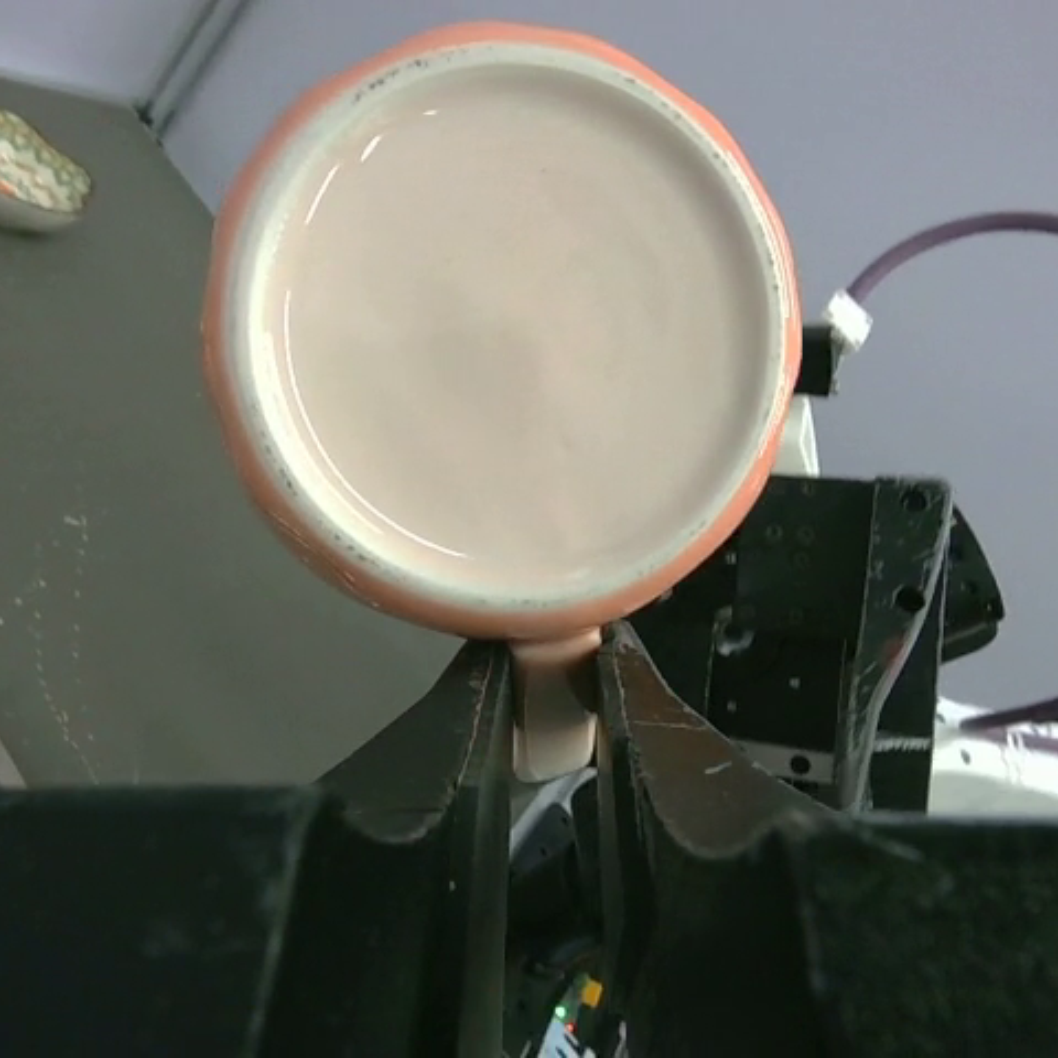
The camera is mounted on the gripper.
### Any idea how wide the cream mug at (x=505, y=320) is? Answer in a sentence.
It measures about 7.4 cm.

